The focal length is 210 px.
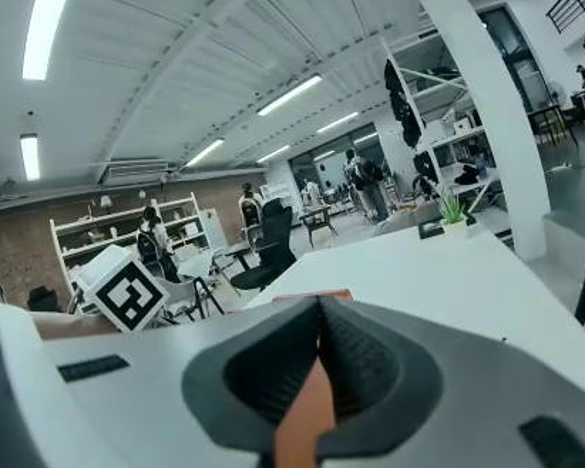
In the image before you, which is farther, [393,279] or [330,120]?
[330,120]

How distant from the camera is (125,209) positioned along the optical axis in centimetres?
410.4

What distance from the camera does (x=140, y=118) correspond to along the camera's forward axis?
2.74 metres

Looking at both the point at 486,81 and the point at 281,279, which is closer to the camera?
the point at 281,279

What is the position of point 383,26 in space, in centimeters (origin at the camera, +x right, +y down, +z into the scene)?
(126.7, -299.0, 204.7)

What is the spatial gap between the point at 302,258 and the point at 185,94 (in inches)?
126.94

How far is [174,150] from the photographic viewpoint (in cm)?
433.8

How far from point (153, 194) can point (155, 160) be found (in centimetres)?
75.3

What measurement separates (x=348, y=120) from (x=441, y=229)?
4661mm

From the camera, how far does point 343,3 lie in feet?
5.13

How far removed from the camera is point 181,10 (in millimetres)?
1236

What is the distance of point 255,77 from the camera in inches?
109.38

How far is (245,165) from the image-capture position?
4824 mm

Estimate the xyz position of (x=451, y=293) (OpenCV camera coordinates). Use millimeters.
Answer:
(242, 103, 284)

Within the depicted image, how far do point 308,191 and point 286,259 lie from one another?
2.50m

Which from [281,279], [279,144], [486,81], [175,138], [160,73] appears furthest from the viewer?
[279,144]

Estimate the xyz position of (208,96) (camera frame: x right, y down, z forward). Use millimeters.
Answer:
(-1395, -2107, 2885)

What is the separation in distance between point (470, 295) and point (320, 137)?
189.20 inches

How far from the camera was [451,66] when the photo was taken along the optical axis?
5.467 ft

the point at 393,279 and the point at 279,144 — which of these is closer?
the point at 393,279

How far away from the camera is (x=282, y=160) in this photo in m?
4.81

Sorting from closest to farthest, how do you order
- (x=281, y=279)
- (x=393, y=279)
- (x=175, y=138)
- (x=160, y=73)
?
(x=393, y=279)
(x=281, y=279)
(x=160, y=73)
(x=175, y=138)

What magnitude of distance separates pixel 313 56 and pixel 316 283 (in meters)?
3.46
